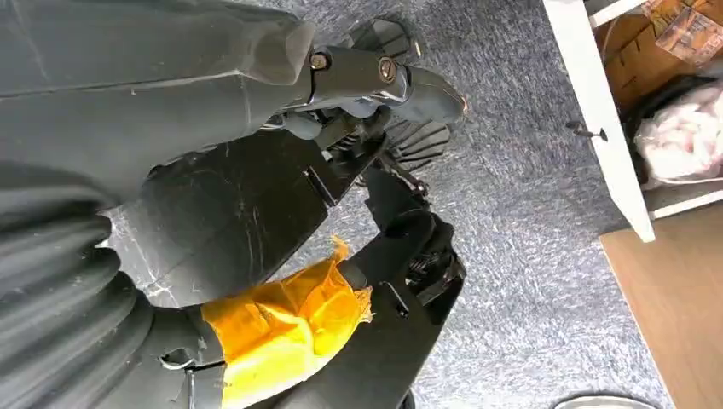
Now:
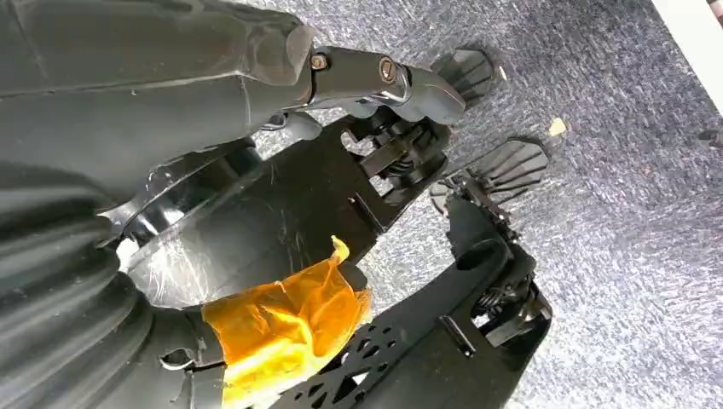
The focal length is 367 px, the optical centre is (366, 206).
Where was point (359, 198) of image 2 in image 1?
[312, 172]
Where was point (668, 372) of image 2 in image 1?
[523, 312]
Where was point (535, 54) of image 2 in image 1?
[448, 34]
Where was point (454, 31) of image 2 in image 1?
[374, 0]
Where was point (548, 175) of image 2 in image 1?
[449, 149]
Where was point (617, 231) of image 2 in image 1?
[499, 199]
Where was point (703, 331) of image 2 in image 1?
[550, 278]
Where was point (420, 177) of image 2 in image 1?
[362, 152]
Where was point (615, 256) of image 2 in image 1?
[496, 221]
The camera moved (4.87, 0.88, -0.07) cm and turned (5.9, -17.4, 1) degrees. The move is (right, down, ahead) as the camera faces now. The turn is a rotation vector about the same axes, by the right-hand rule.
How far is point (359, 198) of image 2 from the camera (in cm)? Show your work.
Same point in image 1: (312, 172)
Lens distortion: small
Corrected for the turn = (312, 172) rotated by (-5.9, 17.4, -1) degrees = (424, 210)
Shift in x = 424 - 359 = 65 px
Pixels from centre = 424 - 366 = 58 px
Depth = (focal length · move right - pixels from centre · move ahead) / shift = (367 · 4.87 - 58 · (-0.07)) / 65 = (1787.29 - (-4.06)) / 65 = 1791.35 / 65 = 27.6 cm
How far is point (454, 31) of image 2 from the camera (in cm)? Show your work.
Same point in image 1: (374, 0)
Lens distortion: small
Corrected for the turn = (374, 0) rotated by (-5.9, 17.4, -1) degrees = (483, 37)
Shift in x = 483 - 454 = 29 px
Pixels from centre = 483 - 366 = 117 px
Depth = (focal length · move right - pixels from centre · move ahead) / shift = (367 · 4.87 - 117 · (-0.07)) / 29 = (1787.29 - (-8.19)) / 29 = 1795.48 / 29 = 61.9 cm
